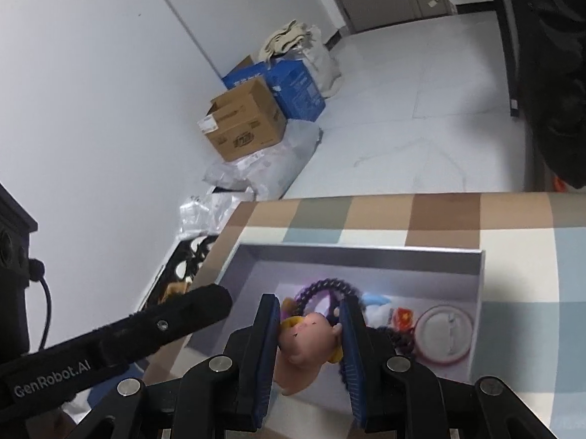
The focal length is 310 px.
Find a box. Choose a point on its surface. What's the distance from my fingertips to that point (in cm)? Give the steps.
Where the fingertips would meet: pixel (313, 309), depth ~ 12.9 cm
Box: pixel (245, 121), depth ~ 106.0 cm
Ahead = object depth - fingertip depth = 106.0 - 12.9 = 93.1 cm
Right of the fingertips ~ -23.8 cm
Down from the fingertips ~ -41.0 cm
Total distance = sqrt(ahead**2 + right**2 + down**2) = sqrt(93.1**2 + (-23.8)**2 + (-41.0)**2) = 104.5 cm
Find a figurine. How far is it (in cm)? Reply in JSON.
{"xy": [309, 343], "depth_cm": 10.9}
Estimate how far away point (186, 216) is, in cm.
107.3
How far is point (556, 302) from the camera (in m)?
0.155
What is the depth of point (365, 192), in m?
0.949
